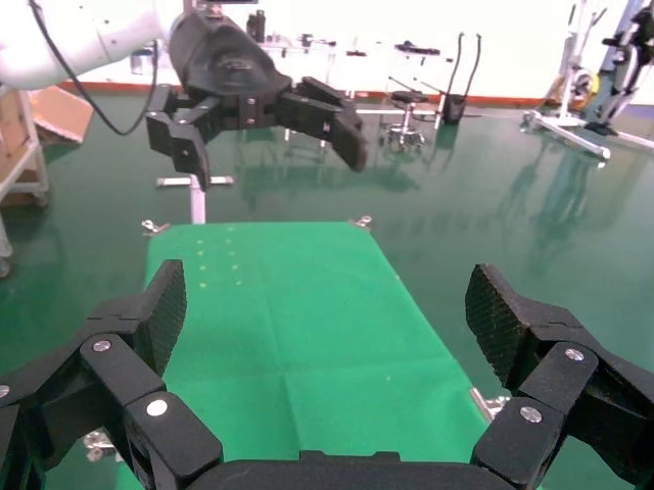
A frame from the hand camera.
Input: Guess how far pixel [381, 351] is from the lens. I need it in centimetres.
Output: roughly 78.3 centimetres
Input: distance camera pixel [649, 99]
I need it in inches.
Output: roughly 142.1 inches
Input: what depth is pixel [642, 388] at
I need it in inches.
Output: roughly 3.7 inches
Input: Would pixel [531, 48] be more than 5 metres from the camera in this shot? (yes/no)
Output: no
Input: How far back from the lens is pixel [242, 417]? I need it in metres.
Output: roughly 0.661 metres
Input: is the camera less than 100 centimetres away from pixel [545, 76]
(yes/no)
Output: no
